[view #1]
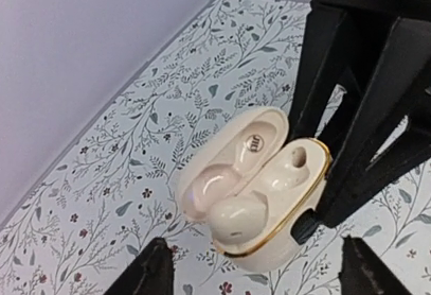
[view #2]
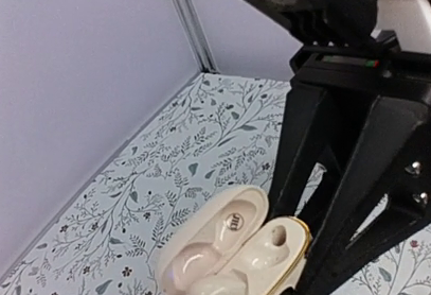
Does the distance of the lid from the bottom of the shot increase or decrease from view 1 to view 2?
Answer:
Decrease.
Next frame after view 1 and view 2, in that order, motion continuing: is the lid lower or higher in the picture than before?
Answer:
Lower.
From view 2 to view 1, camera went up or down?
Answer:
Down.
